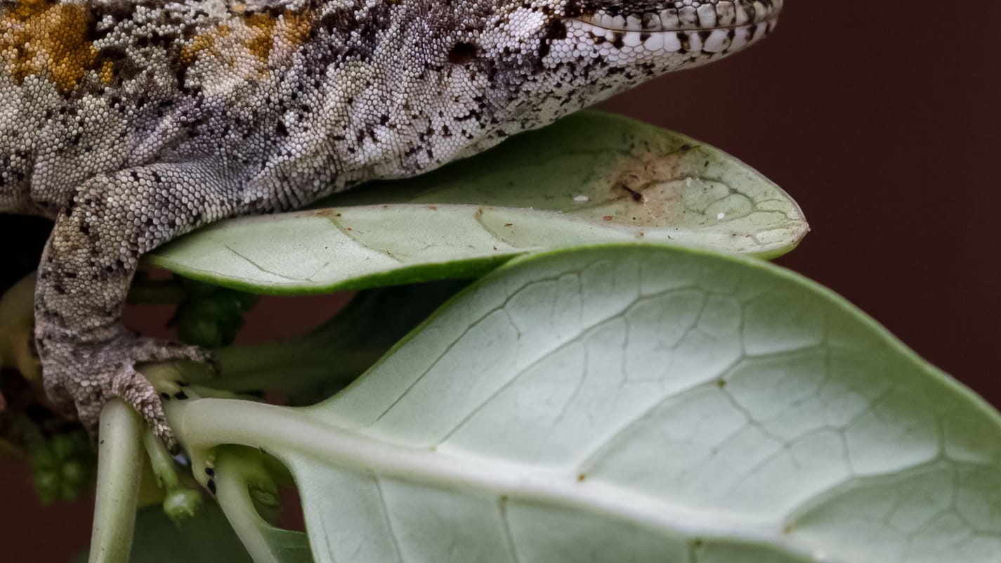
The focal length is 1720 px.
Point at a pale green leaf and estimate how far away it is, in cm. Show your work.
Location: (504, 211)
Opposite edges: (149, 261), (773, 185)
Size in pixels = sqrt((773 - 149)^2 + (261 - 185)^2) = 629 px
Real size: about 4.0 cm
Depth = focal length * real size / size in pixels = 1720 * 4.0 / 629 = 10.9 cm
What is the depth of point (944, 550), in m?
0.086
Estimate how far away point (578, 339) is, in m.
0.094
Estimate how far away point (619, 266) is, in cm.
9.4
